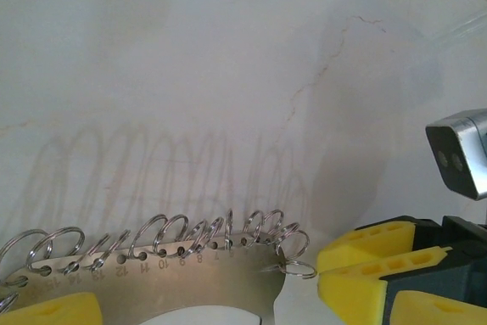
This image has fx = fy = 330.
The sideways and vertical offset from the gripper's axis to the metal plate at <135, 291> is 2.0 inches to the left and 1.5 inches down.
